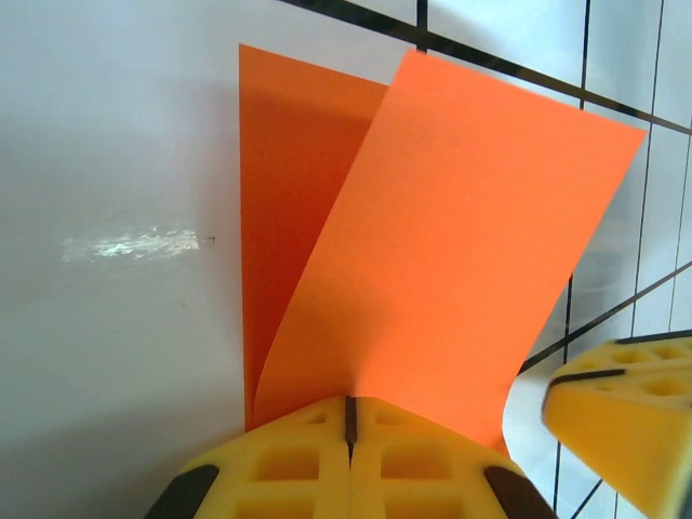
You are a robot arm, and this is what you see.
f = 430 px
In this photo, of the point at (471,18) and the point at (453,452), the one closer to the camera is the point at (453,452).
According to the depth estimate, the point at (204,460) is 7 cm from the camera.
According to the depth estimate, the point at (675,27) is 24 cm from the camera.
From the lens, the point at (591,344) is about 21 cm away.
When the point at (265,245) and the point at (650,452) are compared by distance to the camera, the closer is the point at (265,245).
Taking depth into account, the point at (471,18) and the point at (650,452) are 12 cm apart.
